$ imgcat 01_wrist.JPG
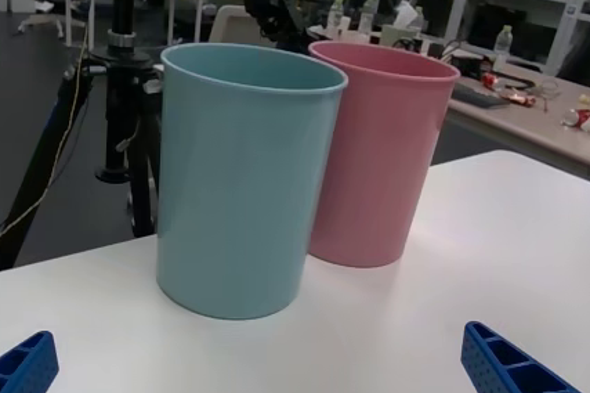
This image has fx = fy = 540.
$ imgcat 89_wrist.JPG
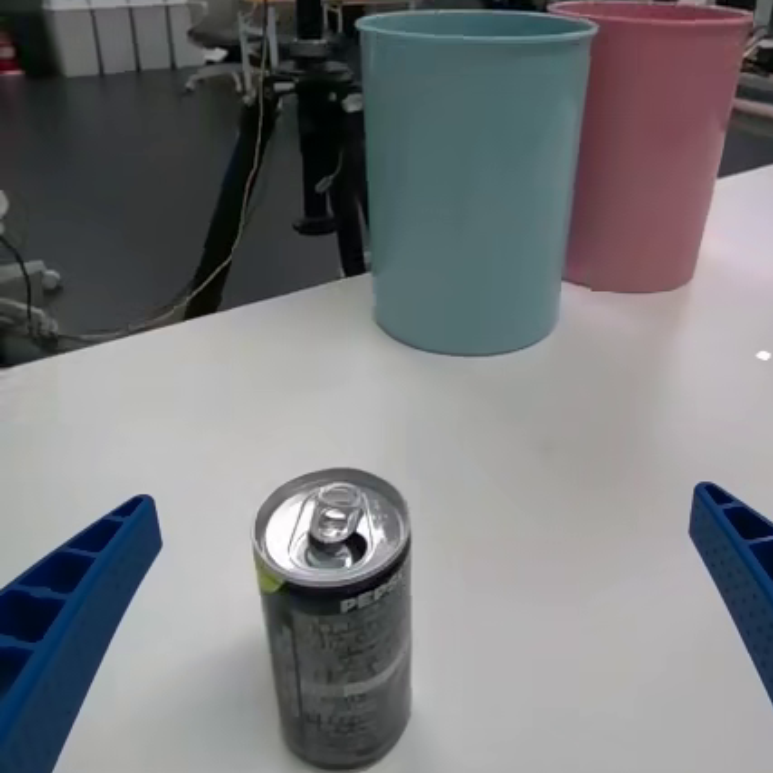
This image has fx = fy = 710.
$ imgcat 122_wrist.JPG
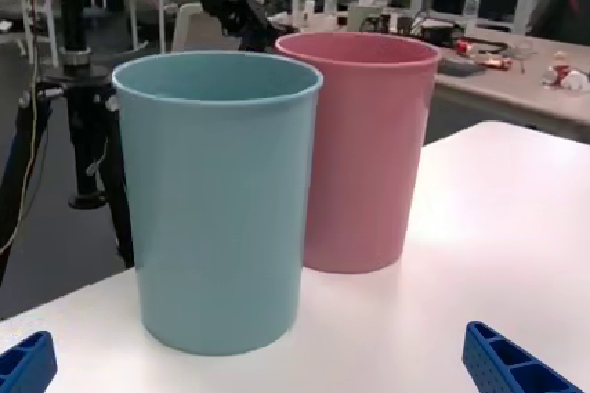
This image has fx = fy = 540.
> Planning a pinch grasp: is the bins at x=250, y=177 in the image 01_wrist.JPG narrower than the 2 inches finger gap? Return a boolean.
false
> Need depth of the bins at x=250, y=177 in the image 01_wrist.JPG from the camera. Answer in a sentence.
Along the camera's viewing axis, the bins at x=250, y=177 in the image 01_wrist.JPG is 17.2 inches out.
